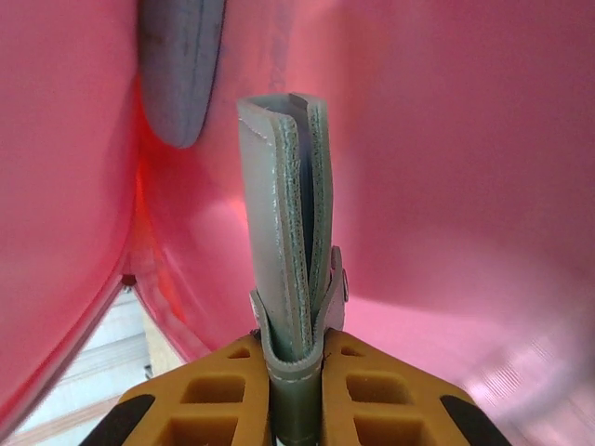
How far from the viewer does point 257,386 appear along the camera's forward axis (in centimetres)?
6.6

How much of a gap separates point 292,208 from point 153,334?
2.254ft

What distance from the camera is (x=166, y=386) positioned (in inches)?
2.58

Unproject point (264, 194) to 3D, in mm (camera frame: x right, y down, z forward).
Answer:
(-6, -5, 72)

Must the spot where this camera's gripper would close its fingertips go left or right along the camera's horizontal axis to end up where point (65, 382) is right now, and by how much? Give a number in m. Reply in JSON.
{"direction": "left", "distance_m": 0.430}

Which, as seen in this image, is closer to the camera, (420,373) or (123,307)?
(420,373)

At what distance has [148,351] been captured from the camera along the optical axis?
2.520ft

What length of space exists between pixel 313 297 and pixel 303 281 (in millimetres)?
10

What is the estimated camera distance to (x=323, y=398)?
2.46 inches

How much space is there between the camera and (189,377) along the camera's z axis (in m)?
0.069

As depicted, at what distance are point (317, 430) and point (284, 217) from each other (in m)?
0.044

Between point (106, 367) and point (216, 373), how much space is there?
0.790 meters

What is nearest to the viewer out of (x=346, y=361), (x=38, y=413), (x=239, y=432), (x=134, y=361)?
(x=239, y=432)

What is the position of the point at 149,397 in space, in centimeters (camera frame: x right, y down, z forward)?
(-2.5, 3.0, 6.2)

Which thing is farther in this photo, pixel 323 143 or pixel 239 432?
pixel 323 143

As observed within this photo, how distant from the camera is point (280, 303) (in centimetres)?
7.1

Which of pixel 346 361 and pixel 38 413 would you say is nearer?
pixel 346 361

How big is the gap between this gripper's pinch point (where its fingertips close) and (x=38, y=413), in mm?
790

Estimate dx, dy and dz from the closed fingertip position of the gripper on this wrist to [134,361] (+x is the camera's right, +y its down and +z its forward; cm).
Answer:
(-33.5, 25.9, 66.2)

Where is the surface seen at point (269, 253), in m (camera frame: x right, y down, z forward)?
(-0.005, 0.006, 0.073)

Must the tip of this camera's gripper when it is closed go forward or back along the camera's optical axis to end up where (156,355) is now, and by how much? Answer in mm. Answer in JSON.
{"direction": "forward", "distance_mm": 583}

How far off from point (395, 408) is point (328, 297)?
0.028 m

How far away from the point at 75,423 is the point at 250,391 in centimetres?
82.9

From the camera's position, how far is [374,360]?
0.076 m

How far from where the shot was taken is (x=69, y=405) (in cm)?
68.3

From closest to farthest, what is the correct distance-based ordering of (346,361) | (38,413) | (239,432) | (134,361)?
(239,432)
(346,361)
(38,413)
(134,361)

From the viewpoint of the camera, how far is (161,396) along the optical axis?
62mm
